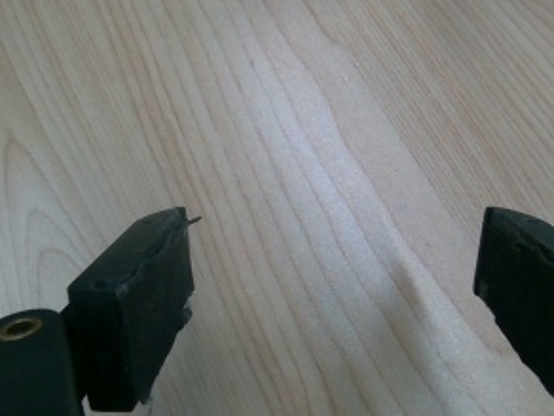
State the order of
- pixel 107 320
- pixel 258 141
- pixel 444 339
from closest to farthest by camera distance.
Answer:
pixel 107 320 → pixel 444 339 → pixel 258 141

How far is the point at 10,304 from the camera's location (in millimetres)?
141

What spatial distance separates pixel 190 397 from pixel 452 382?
0.083 meters

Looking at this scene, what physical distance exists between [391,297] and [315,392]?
0.039 meters

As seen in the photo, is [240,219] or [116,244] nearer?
[116,244]

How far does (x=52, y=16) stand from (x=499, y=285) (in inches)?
7.56

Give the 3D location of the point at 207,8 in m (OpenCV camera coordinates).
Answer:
(-0.029, -0.083, 0.173)

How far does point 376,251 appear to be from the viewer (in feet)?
0.462

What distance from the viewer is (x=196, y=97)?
0.529 feet

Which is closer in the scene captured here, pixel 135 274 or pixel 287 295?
pixel 135 274

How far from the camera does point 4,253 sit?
14.7cm

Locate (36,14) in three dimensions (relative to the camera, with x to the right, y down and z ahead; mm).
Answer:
(-99, -80, 176)

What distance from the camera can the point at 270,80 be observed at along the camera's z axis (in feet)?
0.531

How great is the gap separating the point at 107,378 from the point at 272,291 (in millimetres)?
74

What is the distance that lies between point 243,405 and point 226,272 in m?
0.042

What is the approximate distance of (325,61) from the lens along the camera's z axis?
0.537 feet

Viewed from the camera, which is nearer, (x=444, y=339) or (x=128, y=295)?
(x=128, y=295)

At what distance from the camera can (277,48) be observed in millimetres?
166

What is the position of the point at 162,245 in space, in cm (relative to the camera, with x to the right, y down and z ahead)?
(-2.2, 0.7, 8.0)

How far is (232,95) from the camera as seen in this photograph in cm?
16.1

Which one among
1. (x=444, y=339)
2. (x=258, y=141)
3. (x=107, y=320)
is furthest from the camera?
(x=258, y=141)

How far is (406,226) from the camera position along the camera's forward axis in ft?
0.469

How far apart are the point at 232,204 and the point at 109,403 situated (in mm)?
85
